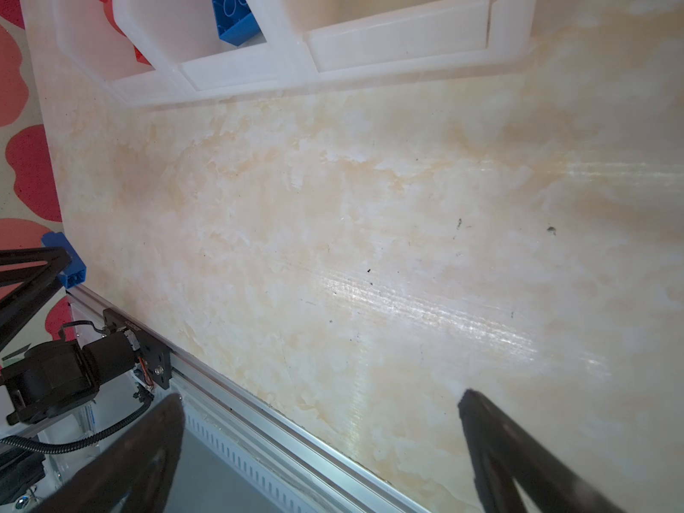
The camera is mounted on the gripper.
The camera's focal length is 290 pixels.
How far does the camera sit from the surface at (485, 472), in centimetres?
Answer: 8.8 centimetres
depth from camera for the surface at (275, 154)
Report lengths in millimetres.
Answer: 241 millimetres
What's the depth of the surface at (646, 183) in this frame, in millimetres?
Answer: 142 millimetres
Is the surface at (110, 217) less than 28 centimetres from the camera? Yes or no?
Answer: No
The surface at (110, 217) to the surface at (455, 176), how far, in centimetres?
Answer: 49.9 centimetres
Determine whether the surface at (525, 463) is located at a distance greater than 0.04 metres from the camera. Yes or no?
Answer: Yes
